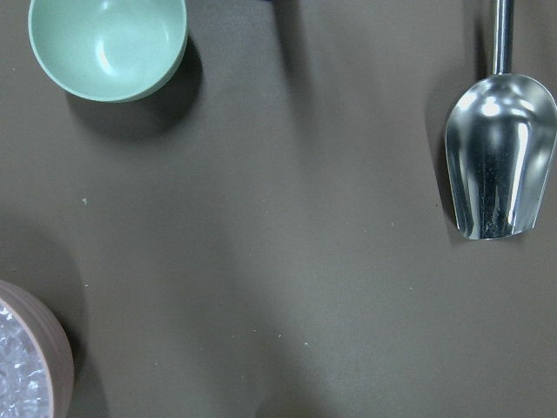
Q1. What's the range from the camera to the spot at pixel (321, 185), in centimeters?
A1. 38.6 centimeters

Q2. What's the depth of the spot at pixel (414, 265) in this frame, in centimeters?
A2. 38.4 centimeters

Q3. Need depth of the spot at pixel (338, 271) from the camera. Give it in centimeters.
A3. 38.6 centimeters

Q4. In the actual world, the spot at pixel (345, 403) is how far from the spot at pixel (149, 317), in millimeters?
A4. 207 millimeters

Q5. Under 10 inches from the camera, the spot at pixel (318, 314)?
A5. No

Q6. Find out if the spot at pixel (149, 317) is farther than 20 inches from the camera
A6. No

